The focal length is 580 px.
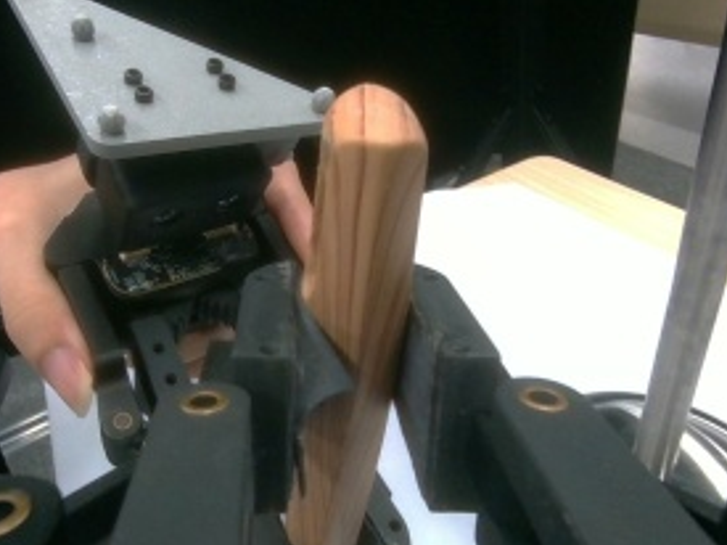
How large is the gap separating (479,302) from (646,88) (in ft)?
7.222

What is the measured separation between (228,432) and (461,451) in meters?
0.034

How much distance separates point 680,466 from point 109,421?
0.313 m

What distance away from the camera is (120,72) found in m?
0.138

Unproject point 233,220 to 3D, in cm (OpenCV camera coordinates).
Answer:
(-4.2, -1.7, 18.2)

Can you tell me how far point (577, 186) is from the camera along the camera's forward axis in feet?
2.036

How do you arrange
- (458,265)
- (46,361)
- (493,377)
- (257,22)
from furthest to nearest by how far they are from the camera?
(257,22) > (458,265) > (46,361) > (493,377)

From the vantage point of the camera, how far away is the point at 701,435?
349mm

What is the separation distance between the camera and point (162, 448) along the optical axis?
0.059 metres

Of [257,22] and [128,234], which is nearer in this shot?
[128,234]

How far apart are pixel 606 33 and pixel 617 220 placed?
0.699 m

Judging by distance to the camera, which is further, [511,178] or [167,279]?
[511,178]

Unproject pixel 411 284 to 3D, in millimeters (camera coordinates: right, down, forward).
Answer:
(7, 2, 89)

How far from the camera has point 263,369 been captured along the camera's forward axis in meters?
0.072

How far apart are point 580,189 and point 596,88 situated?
657 millimetres

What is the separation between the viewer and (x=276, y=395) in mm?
73

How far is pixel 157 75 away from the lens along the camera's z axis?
0.465 ft

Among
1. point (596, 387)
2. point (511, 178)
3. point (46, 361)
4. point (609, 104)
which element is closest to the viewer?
point (46, 361)

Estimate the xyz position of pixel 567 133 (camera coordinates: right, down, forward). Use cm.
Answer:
(40.7, -28.2, 122.4)

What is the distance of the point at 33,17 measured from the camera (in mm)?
140

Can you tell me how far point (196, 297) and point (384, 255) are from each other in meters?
0.108

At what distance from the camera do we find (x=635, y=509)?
57 millimetres
